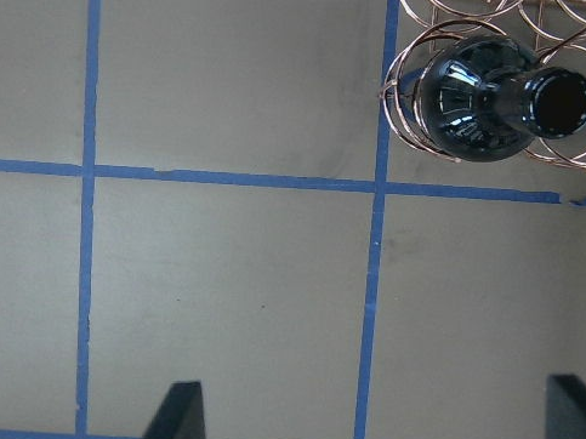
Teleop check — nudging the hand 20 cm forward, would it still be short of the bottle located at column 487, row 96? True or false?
False.
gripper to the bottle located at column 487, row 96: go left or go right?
Right.
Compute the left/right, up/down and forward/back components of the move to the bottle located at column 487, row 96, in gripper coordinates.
6.5 cm right; 9.1 cm up; 12.5 cm forward.
